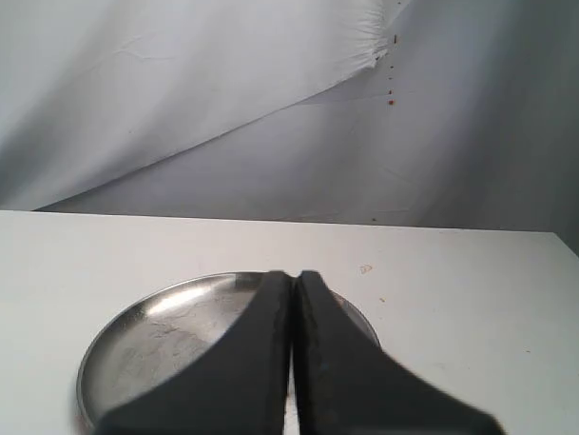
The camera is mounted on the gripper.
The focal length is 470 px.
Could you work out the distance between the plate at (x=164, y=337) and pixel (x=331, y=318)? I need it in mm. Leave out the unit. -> 406
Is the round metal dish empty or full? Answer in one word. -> Empty
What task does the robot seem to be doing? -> The gripper is positioned over a round metal dish on a table, but the exact task isn't clear.
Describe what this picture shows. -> A dark gripper reaches in from the bottom over a shiny round metal dish on a white table, with a pale grey sheet hanging behind it.
